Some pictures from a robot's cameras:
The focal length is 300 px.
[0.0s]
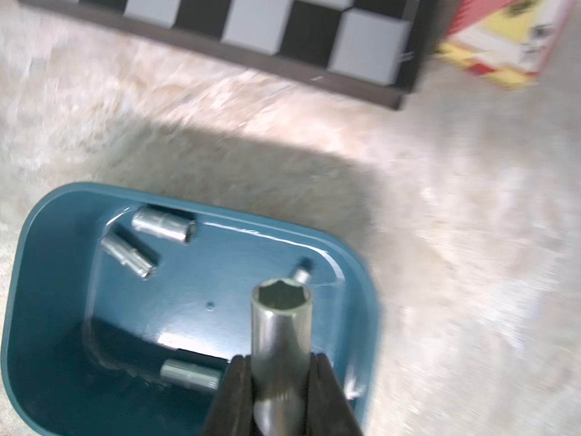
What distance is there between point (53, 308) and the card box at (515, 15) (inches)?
15.6
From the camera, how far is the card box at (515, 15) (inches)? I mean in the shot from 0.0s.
8.5
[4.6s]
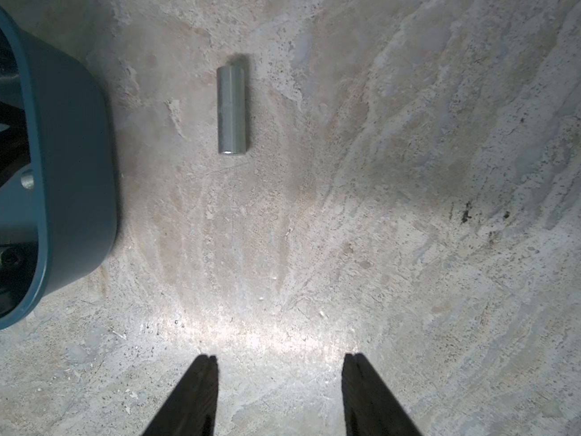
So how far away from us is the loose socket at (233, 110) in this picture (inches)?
6.6
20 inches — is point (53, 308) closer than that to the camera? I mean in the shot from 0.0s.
yes
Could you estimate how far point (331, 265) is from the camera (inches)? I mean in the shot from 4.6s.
7.2
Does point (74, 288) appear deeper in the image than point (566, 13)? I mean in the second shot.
yes
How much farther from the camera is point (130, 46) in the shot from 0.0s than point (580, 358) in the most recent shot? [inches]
2.7
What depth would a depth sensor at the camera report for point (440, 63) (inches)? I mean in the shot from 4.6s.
6.3
